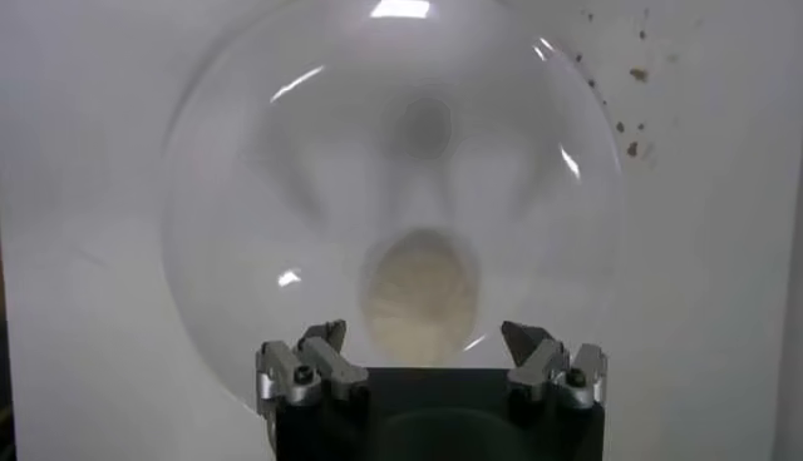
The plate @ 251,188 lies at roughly 27.2 cm from the camera.
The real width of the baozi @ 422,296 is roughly 8.7 cm.
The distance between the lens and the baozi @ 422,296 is 30.3 cm.
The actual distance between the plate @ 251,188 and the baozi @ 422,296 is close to 14.1 cm.
